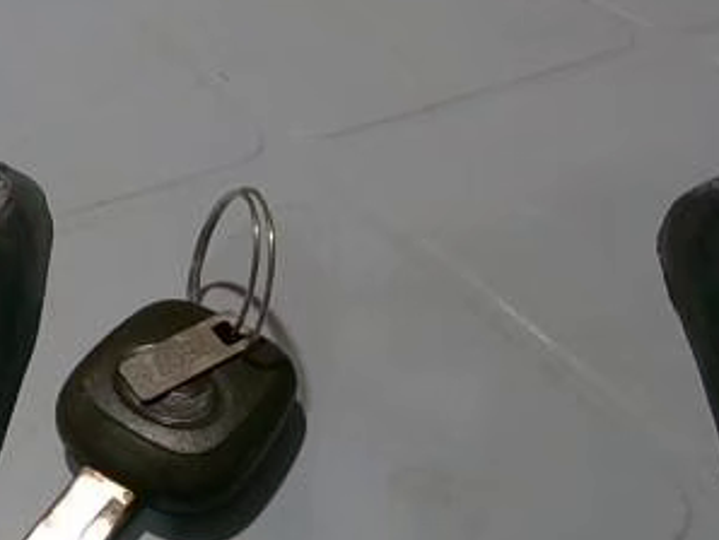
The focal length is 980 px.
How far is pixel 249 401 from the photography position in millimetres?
160

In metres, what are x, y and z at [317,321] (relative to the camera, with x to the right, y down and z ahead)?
(-0.008, 0.009, 0.182)

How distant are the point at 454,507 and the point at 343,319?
1.63 inches

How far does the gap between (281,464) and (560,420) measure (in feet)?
0.157

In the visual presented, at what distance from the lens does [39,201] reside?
0.329 ft

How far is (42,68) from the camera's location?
0.784 ft

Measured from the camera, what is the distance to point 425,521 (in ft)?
0.508

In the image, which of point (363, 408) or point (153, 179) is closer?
point (363, 408)

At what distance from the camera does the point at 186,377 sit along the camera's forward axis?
157mm

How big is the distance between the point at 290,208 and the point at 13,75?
0.087m

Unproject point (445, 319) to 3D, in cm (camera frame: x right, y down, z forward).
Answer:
(1.5, 0.9, 18.6)

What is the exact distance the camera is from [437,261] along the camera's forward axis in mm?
196

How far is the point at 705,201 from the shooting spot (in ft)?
0.324

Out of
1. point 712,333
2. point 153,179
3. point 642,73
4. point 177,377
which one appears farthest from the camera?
point 642,73

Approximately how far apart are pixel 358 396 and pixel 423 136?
7.9 cm

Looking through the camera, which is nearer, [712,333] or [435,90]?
[712,333]

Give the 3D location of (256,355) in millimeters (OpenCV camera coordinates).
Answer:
(-18, 14, 165)

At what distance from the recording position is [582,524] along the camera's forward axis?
6.18 inches

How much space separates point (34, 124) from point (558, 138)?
0.404 feet

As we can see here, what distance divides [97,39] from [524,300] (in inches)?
5.33

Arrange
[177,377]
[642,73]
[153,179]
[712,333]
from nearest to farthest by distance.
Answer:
[712,333] < [177,377] < [153,179] < [642,73]

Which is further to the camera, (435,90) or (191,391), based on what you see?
(435,90)

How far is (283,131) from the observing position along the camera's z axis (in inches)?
8.85
